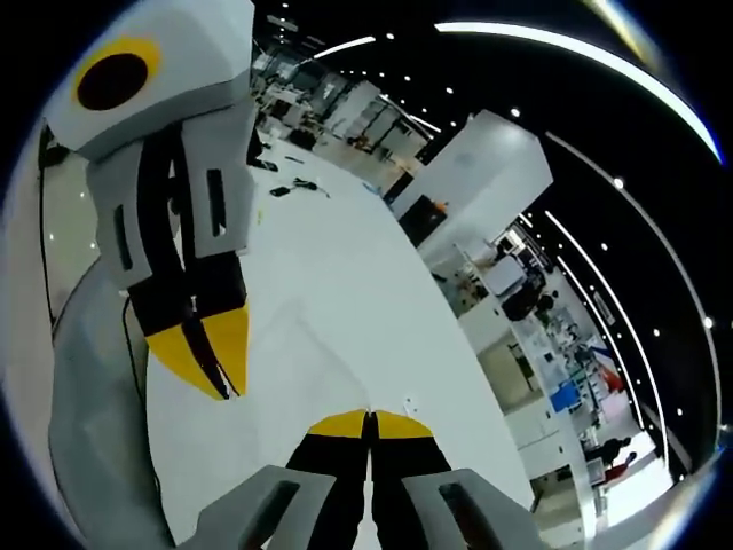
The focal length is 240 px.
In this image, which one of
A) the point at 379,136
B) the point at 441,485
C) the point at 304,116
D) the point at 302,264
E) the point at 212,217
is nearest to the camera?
the point at 441,485

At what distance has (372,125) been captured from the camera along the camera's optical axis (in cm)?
531.0

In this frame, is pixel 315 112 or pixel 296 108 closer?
pixel 296 108

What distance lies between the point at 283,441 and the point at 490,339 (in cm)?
232.3

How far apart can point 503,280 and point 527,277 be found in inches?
12.32

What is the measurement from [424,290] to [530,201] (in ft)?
8.994

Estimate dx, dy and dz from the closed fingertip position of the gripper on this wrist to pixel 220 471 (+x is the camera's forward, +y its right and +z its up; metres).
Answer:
(0.114, -0.234, -0.211)

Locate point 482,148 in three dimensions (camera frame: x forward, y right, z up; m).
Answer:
(2.352, 1.432, 1.834)

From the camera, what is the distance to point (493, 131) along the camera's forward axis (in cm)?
224.9

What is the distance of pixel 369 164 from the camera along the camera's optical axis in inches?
202.20

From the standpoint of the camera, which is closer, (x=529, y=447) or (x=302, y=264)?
(x=302, y=264)

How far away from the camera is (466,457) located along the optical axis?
57.4 cm

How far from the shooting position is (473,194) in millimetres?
2404

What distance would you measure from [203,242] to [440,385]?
78.5 centimetres

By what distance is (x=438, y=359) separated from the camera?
0.817 m

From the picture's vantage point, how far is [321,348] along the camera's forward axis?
1.757 ft

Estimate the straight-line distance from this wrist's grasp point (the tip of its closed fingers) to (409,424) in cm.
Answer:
4.3

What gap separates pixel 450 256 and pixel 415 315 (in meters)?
2.336

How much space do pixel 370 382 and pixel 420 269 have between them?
821 mm

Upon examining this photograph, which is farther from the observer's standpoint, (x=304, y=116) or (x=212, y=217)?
(x=304, y=116)

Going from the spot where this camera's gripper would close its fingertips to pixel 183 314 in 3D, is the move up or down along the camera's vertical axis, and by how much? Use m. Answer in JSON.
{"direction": "up", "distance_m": 0.048}

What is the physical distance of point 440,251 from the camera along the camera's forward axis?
287.7 centimetres

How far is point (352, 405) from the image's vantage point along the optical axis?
486 millimetres

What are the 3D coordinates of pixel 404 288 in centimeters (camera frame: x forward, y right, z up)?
(99.7, 15.5, 3.1)

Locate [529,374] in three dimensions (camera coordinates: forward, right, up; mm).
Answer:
(3827, 3205, -1552)

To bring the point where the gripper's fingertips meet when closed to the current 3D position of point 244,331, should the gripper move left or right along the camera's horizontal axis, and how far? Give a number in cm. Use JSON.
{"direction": "left", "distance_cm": 6.0}

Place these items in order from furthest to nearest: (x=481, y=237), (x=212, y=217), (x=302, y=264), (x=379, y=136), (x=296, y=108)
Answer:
1. (x=379, y=136)
2. (x=296, y=108)
3. (x=481, y=237)
4. (x=302, y=264)
5. (x=212, y=217)
